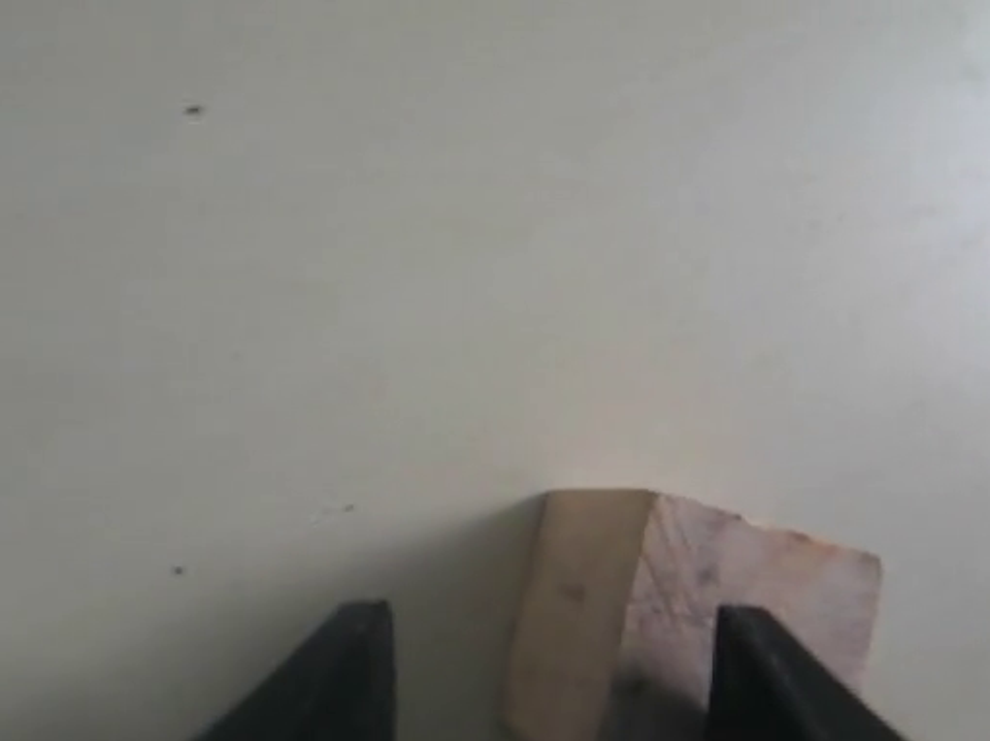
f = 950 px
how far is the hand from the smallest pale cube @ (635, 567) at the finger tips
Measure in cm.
The fingertips are 1.7 centimeters from the smallest pale cube.
